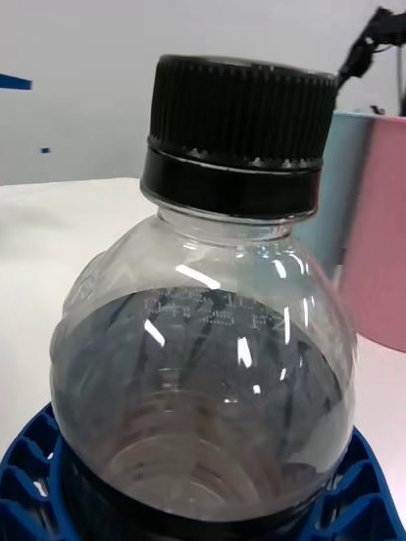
Question: Checking: how far is the spot at (160, 51) from my camera right now? Reply in plain English.
Answer: Close to 1.48 metres.

Question: Please give distance of the spot at (121, 144) from the spot at (160, 51). Reply in plain English.
Answer: Estimated: 0.39 metres.

Question: Is it the spot at (109, 59) or the spot at (359, 68) that's closer to the camera? Reply in plain English.
Answer: That's the spot at (359, 68).

